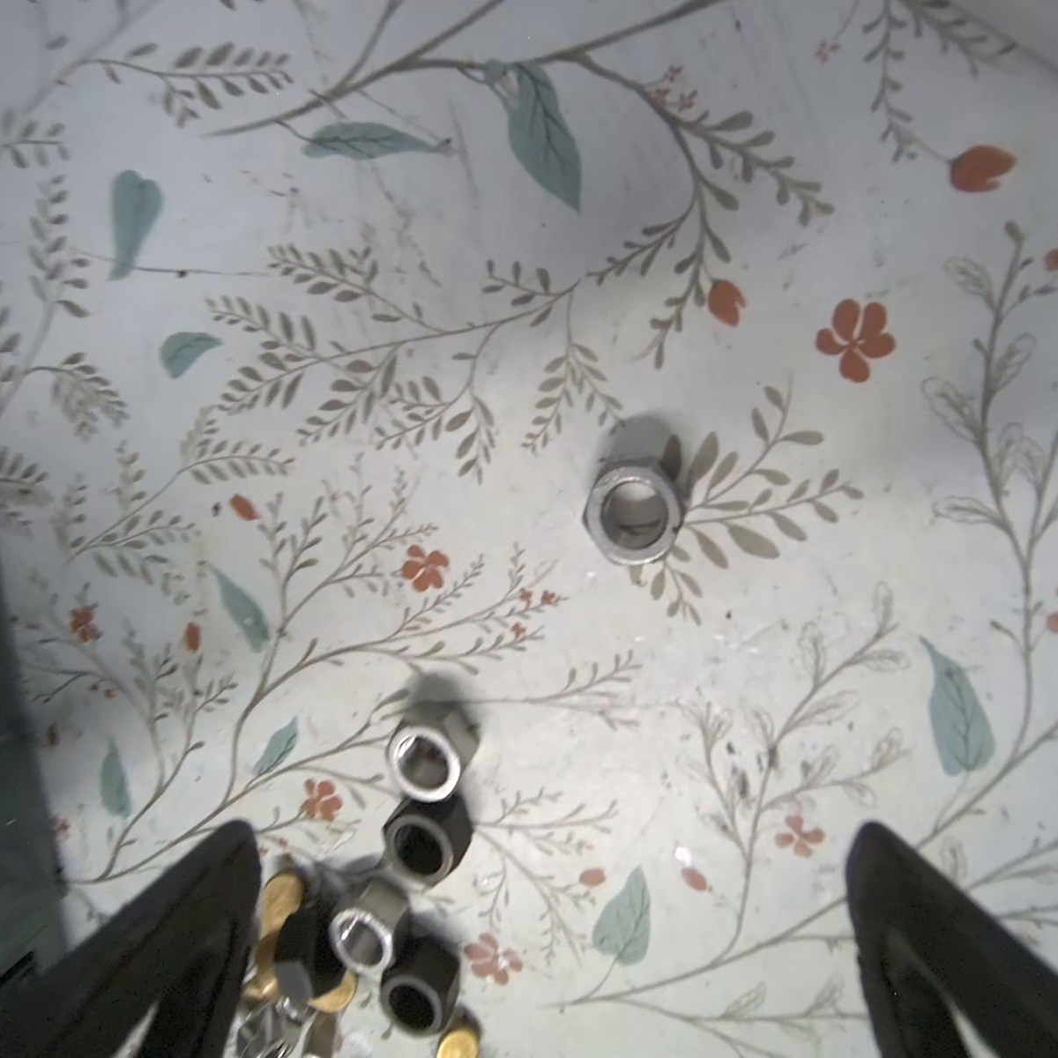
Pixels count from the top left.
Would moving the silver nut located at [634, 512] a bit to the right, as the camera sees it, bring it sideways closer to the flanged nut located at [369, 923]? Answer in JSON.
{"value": "no"}

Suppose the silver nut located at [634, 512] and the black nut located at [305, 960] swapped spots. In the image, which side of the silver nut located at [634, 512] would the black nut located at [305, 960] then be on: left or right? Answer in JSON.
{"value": "right"}

